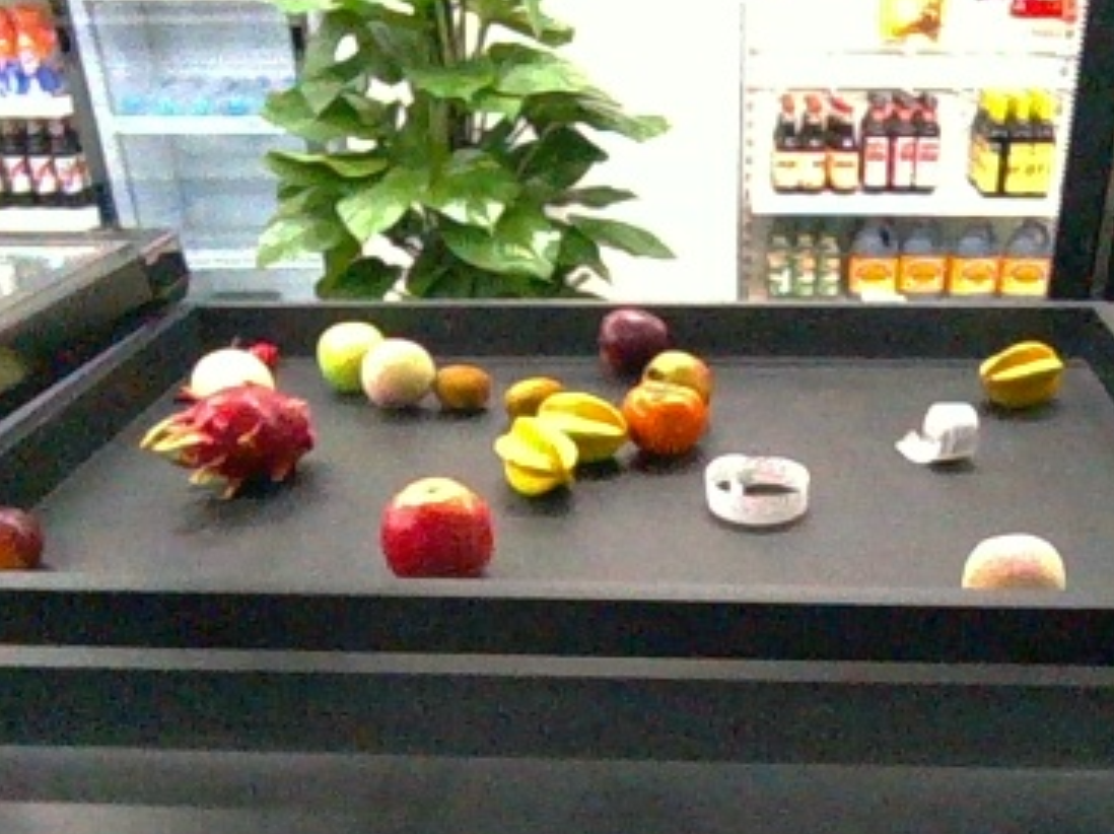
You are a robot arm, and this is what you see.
### Need the red fruit at (248, 433)'s length. Give it in m. Format: JSON
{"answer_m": 0.13}

